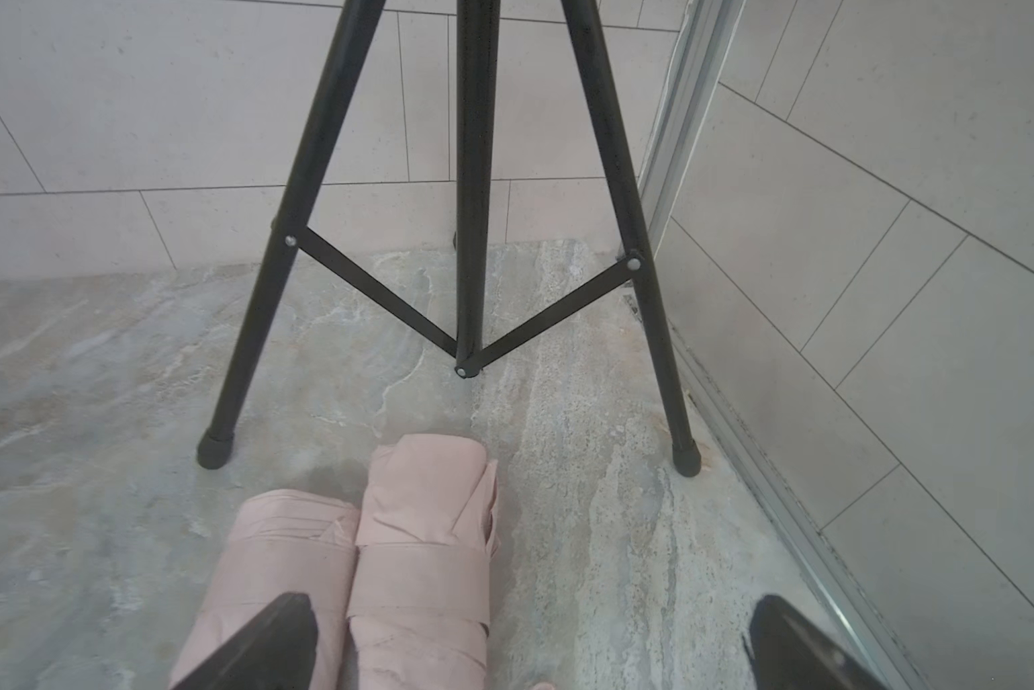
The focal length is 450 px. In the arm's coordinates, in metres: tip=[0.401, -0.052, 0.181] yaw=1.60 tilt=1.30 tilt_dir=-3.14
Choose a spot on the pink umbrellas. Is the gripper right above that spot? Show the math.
Pink umbrellas: pixel (419, 577)
Where the gripper would land: below the image
Gap right in the image ≈ -0.043 m
Gap up in the image ≈ 0.059 m
Image right, in the arm's axes = (cos(yaw), sin(yaw)) = (cos(1.60), sin(1.60)) = (-0.029, 1.000)
Image up, in the arm's axes = (-sin(yaw), cos(yaw)) = (-1.000, -0.029)
Move = gap right × image right + gap up × image up = -0.043 × (-0.029, 1.000) + 0.059 × (-1.000, -0.029) = (-0.058, -0.045) m
Target = tip + move = (0.401, -0.052) + (-0.058, -0.045) = (0.343, -0.097) m
Distance to move = √((-0.058)² + (-0.045)²) = 0.073 m
Lined up (within 0.02 m)? 0.073 ≥ 0.02, so no
